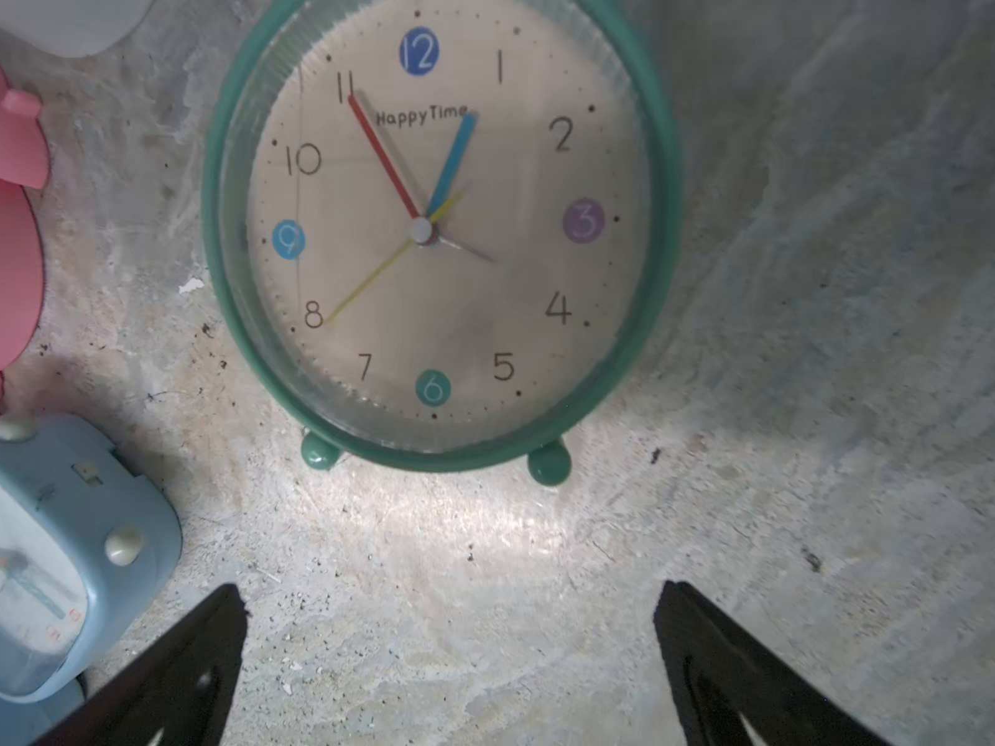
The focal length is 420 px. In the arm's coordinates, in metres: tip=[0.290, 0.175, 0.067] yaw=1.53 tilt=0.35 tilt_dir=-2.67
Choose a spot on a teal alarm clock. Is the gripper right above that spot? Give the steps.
Teal alarm clock: pixel (437, 225)
Where the gripper would land: (477, 482)
Offset right in the picture ≈ -0.010 m
Offset up in the picture ≈ 0.084 m
Picture right, in the arm's axes = (cos(yaw), sin(yaw)) = (cos(1.53), sin(1.53)) = (0.041, 0.999)
Picture up, in the arm's axes = (-sin(yaw), cos(yaw)) = (-0.999, 0.041)
Move = offset right × picture right + offset up × picture up = -0.010 × (0.041, 0.999) + 0.084 × (-0.999, 0.041) = (-0.084, -0.007) m
New position = tip + move = (0.290, 0.175) + (-0.084, -0.007) = (0.206, 0.168) m
Length of the move = √((-0.084)² + (-0.007)²) = 0.084 m
Lined up (within 0.02 m)? 0.084 ≥ 0.02, so no
